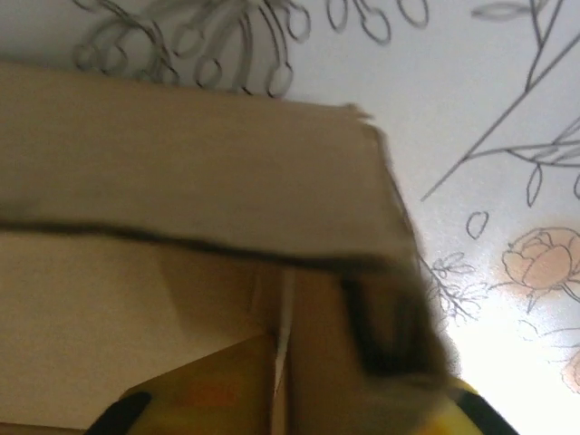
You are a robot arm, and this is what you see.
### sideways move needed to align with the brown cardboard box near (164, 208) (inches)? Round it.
left: 1 in

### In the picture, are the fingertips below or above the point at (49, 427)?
above

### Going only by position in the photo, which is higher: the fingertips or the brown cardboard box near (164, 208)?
the brown cardboard box near (164, 208)

